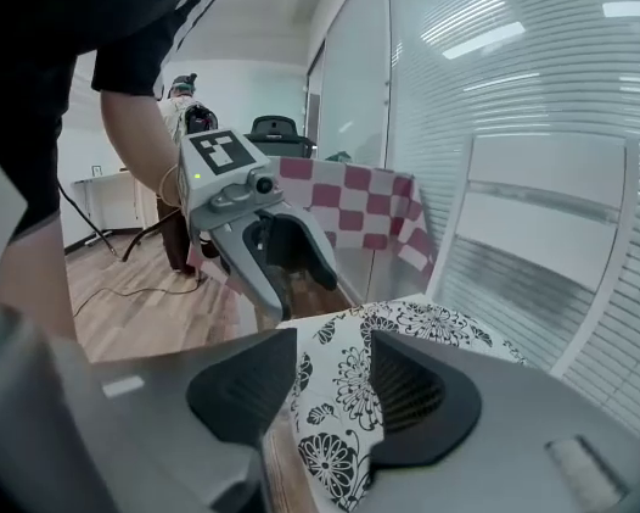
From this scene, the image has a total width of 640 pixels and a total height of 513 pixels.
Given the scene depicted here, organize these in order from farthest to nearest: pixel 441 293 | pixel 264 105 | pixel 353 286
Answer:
pixel 264 105 → pixel 353 286 → pixel 441 293

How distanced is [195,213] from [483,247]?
22.84 inches

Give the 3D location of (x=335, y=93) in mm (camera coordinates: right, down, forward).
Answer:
(107, -1235, 1074)

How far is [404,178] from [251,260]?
577mm

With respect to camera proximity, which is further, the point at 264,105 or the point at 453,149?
the point at 264,105

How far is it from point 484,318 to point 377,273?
477 mm

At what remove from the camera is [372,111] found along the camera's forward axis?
704 millimetres

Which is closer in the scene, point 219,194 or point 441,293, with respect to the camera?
point 219,194

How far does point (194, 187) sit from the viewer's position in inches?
5.39

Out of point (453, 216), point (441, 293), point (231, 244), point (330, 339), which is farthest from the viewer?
point (441, 293)

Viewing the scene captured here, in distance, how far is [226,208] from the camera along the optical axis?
162mm

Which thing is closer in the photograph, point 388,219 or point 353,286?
point 388,219

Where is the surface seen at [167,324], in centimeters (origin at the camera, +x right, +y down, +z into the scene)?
(-81.1, 38.2, 80.4)

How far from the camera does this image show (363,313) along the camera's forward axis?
373 millimetres

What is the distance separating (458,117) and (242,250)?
61.9 centimetres

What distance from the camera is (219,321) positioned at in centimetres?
87.7

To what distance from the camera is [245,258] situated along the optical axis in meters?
0.15

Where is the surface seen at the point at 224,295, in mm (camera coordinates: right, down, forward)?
(-588, 248, 1064)

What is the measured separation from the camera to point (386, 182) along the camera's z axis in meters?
0.52

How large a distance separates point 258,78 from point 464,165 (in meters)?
3.07

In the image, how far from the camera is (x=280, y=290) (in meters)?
0.15

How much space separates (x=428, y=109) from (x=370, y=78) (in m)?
0.49

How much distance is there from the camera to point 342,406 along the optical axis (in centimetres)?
21.7
